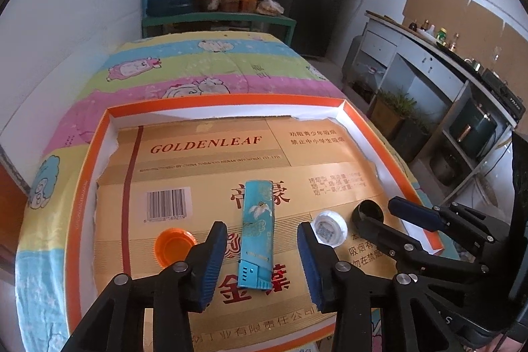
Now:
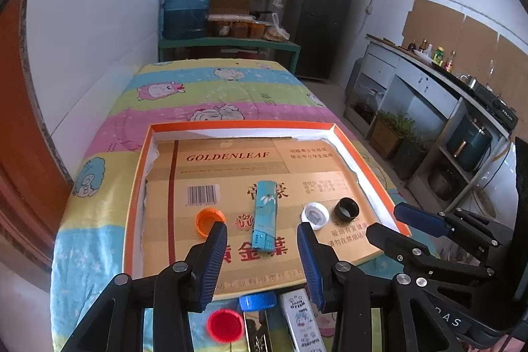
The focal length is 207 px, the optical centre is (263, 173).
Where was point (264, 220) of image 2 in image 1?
[256, 243]
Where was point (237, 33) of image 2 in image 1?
[227, 7]
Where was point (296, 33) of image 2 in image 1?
[291, 9]
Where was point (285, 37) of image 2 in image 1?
[279, 11]
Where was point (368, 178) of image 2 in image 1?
[390, 169]
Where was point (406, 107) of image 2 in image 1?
[407, 87]
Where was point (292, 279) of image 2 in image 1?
[297, 326]
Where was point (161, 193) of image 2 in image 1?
[114, 204]
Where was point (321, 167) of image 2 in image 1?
[331, 157]
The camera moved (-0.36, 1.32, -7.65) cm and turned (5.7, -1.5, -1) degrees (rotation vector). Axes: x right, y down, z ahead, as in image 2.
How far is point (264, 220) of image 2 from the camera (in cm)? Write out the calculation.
In image 1: (256, 243)
Lens distortion: small
With the camera's turn undone = (256, 243) rotated by (-5.7, 1.5, 1) degrees = (260, 267)
Parallax in y = 267 - 220 = 47 px
Pixels from centre = 267 - 173 = 94 px
Depth = (focal length × move down - pixels from centre × move ahead) / parallax = (207 × 1.32 - 94 × (-7.65)) / 47 = (273.24 - (-719.1)) / 47 = 992.34 / 47 = 21.1 cm
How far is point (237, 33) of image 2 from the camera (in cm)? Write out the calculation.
In image 1: (227, 7)
Lens distortion: too large to triangulate
Estimated depth ≈ 97.8 cm
